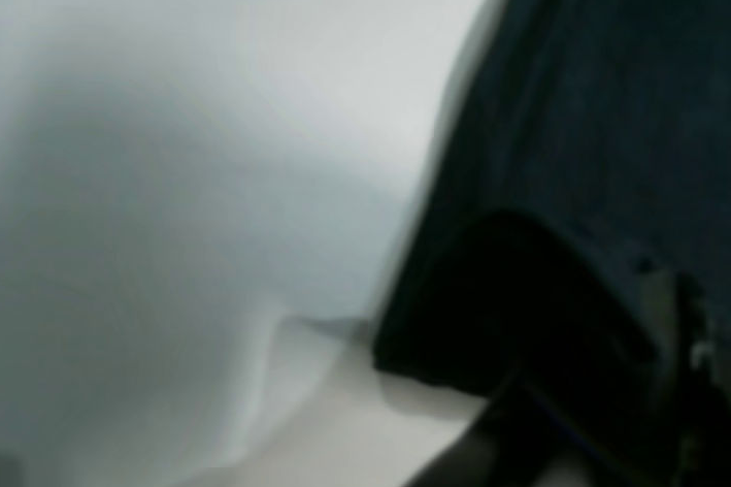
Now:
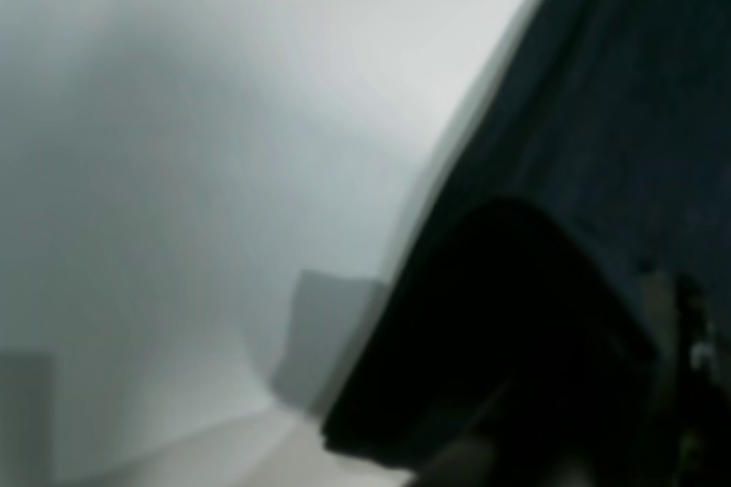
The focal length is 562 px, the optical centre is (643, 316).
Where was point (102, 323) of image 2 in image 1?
[157, 183]
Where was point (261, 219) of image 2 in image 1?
[292, 93]
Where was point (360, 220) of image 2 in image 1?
[381, 95]
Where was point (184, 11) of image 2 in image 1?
out of view
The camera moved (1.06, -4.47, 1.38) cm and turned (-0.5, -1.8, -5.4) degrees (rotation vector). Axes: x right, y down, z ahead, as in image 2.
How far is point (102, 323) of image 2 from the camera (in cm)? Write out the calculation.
Match in image 1: (157, 183)
Lens distortion: too large to triangulate
Estimated depth: about 12.1 cm
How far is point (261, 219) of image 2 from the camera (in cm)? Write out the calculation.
Match in image 1: (292, 93)
Lens distortion: small
With the camera's turn undone = (292, 93) rotated by (0.5, 1.8, 5.4) degrees = (337, 61)
Parallax in y = 61 - 219 = -158 px
Pixels from centre = 61 - 316 = -255 px
Depth = (focal length * move down - pixels from centre * move ahead) / parallax = (562 * (-4.47) - (-255) * 1.38) / (-158) = (-2512.14 - (-351.9)) / (-158) = -2160.24 / (-158) = 13.7 cm
